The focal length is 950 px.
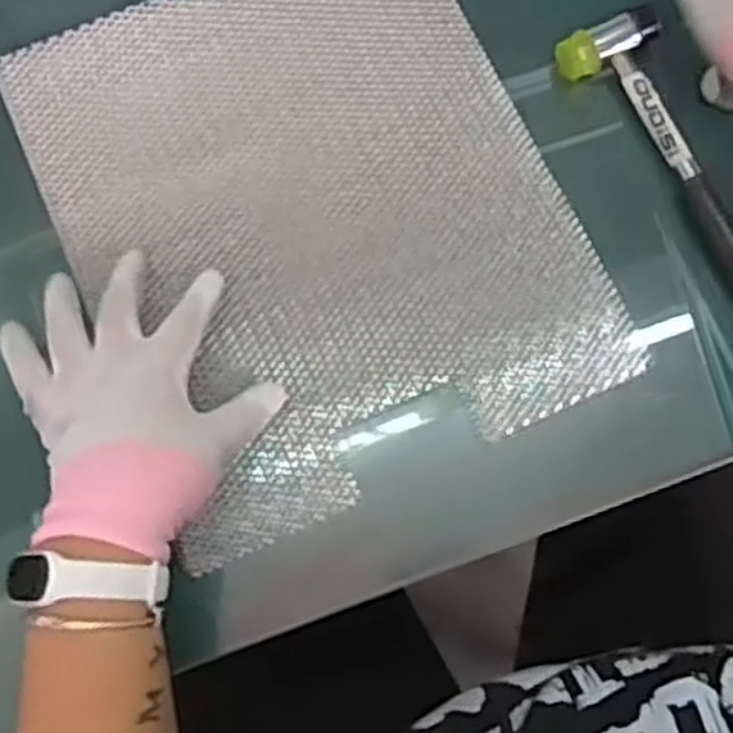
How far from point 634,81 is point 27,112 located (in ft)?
1.17

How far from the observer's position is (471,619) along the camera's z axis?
1.20 metres

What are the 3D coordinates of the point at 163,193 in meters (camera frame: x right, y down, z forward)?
(-0.120, -0.102, 0.563)

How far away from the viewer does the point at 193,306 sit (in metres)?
0.52

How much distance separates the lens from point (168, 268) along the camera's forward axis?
0.55 meters

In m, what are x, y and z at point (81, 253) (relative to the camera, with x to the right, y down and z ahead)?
(-0.164, -0.065, 0.551)

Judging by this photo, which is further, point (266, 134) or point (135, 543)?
point (266, 134)

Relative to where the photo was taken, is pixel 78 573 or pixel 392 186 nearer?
pixel 78 573

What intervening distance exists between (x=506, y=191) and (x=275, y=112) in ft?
0.48

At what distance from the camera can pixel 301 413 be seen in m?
0.53

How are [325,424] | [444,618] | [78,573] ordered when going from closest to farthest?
[78,573] < [325,424] < [444,618]

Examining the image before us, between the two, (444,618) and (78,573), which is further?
(444,618)

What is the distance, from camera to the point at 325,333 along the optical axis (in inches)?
21.44

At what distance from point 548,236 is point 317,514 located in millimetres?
204

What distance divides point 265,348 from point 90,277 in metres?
0.11

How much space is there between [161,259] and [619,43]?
29.8cm

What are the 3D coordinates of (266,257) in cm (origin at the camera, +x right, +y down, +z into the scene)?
(-5.8, -6.4, 55.7)

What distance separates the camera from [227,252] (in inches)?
21.87

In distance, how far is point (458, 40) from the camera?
0.57 meters

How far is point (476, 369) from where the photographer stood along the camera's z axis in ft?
1.75

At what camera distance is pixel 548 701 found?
35.3cm

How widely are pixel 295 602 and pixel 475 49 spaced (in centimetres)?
35.3

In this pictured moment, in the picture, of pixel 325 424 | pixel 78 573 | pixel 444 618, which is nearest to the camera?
pixel 78 573
